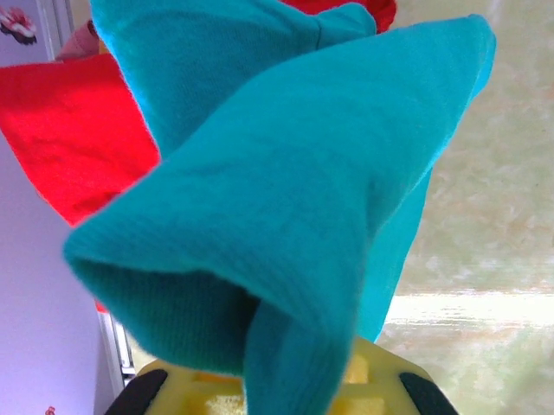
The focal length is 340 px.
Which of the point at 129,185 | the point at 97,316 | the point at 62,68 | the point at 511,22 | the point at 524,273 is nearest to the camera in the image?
the point at 62,68

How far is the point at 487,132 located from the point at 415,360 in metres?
0.233

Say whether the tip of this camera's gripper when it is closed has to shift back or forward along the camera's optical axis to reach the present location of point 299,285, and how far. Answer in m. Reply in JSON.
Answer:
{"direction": "back", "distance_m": 0.044}

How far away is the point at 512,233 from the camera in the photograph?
31.0 centimetres

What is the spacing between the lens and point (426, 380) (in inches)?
2.39

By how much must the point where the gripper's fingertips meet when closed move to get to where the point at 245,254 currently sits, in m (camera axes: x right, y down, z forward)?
(-0.006, -0.023, -0.044)

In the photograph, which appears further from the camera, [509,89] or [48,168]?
[509,89]

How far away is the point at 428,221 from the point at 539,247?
101mm

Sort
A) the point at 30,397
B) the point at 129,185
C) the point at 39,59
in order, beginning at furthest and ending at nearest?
the point at 39,59
the point at 30,397
the point at 129,185

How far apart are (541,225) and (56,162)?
402 millimetres

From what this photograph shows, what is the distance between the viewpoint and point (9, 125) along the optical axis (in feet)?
0.728

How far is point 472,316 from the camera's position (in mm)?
329

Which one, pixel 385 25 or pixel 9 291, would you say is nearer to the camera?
pixel 385 25

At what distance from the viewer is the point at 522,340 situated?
0.326 meters

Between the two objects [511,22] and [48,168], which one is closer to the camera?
[48,168]

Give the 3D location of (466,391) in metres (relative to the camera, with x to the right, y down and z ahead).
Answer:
(0.193, 0.188, 0.344)

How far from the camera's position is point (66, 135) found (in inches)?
8.92

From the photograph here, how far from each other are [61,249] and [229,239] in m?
0.427

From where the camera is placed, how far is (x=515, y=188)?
302mm

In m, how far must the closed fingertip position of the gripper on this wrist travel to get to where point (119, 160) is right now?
0.195

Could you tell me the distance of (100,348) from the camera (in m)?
0.448

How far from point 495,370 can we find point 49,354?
473 millimetres

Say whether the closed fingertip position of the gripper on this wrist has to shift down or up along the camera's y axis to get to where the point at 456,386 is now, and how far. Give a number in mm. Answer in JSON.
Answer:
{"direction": "down", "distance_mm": 155}

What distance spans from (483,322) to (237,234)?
363 mm

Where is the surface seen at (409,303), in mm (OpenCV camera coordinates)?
(132, 96, 337)

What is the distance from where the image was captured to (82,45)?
0.299 meters

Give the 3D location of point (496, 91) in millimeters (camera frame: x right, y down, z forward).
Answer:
(190, -100, 291)
